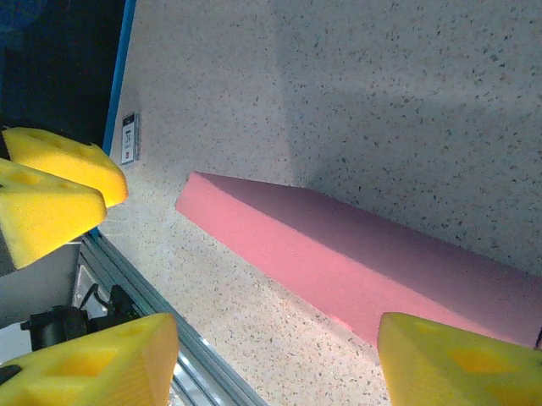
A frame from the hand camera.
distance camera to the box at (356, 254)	13.9 centimeters
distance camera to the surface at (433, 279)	13.0 centimeters
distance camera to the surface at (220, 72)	41.4 centimeters
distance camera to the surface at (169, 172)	48.7 centimeters
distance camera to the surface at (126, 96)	61.0 centimeters
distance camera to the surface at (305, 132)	31.7 centimeters
